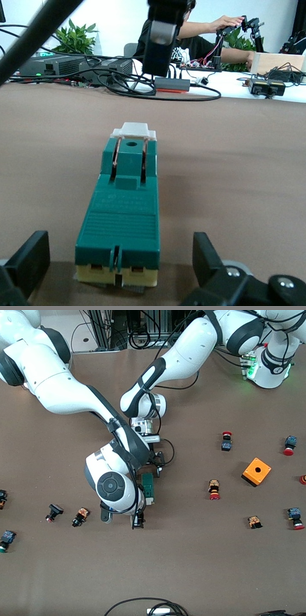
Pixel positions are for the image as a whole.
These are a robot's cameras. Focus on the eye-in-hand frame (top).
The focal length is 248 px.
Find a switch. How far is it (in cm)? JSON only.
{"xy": [121, 210], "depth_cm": 14.8}
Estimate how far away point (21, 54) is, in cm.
8.6
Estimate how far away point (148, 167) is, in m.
0.182
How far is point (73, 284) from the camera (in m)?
0.137
